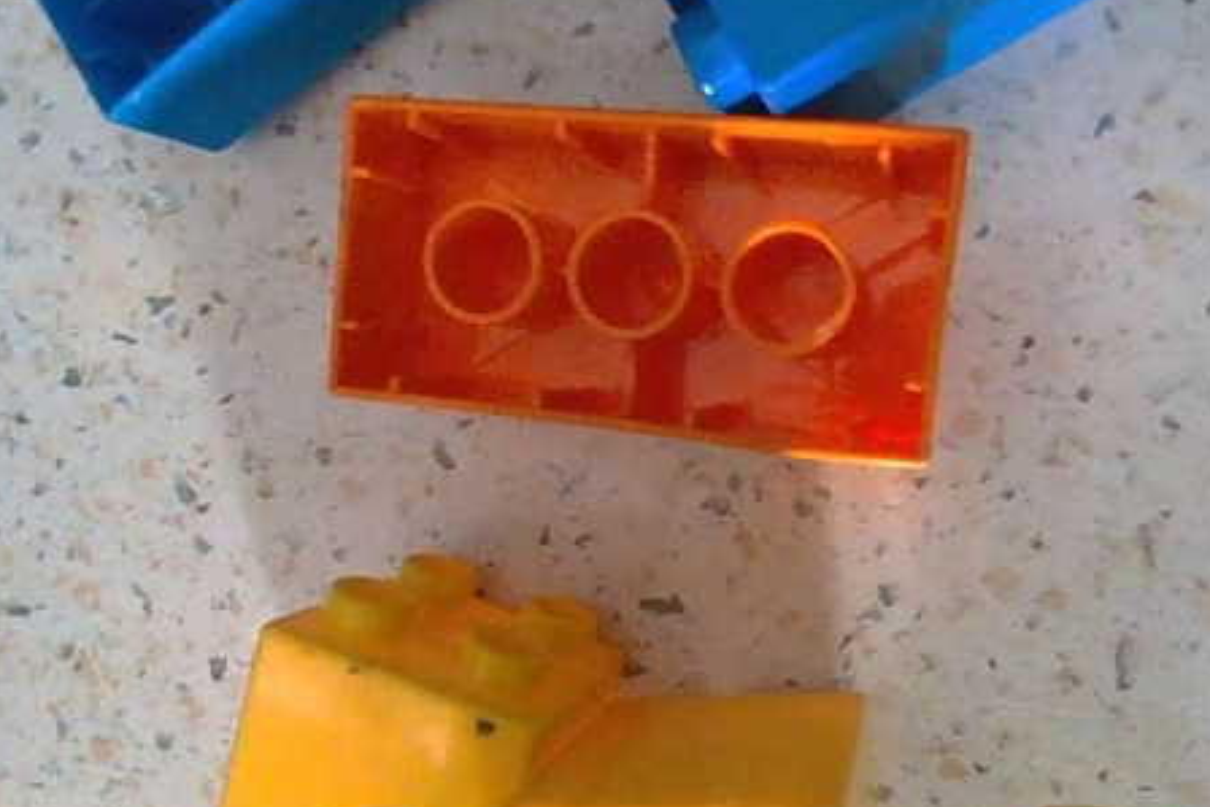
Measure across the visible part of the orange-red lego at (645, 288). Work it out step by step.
Actual size ≈ 3.2 cm
Opposite edges: (636, 429), (657, 114)
Size in pixels = √((657 − 636)² + (429 − 114)²) = 316 px
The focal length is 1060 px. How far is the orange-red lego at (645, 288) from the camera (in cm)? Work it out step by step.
Distance from the camera = focal length × actual size / size in pixels = 1060 × 3.2 / 316 = 10.7 cm
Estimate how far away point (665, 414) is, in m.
0.117
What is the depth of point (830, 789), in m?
0.095
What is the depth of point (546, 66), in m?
0.128
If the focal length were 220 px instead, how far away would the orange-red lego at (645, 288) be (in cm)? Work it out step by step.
Distance from the camera = focal length × actual size / size in pixels = 220 × 3.2 / 316 = 2.2 cm
